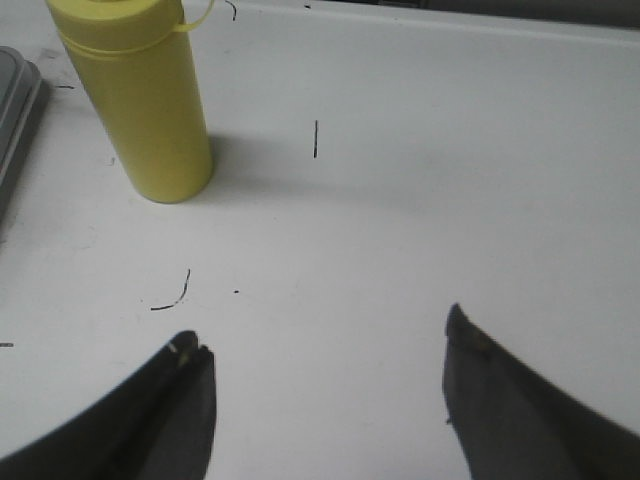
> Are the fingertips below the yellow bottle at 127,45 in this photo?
yes
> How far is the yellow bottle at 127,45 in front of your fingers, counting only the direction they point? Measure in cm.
15.3 cm
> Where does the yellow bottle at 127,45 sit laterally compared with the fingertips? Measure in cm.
left: 9.4 cm
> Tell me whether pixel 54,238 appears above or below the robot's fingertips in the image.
above
